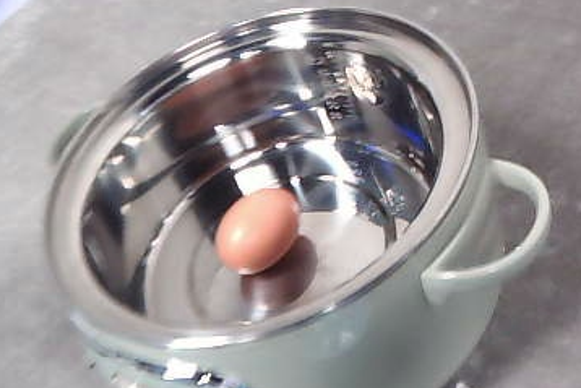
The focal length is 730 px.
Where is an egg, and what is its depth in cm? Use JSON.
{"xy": [257, 231], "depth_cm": 41.5}
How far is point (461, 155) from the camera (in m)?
0.33
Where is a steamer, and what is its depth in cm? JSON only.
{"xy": [330, 361], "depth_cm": 32.7}
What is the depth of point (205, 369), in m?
0.33
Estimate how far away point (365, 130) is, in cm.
43.1
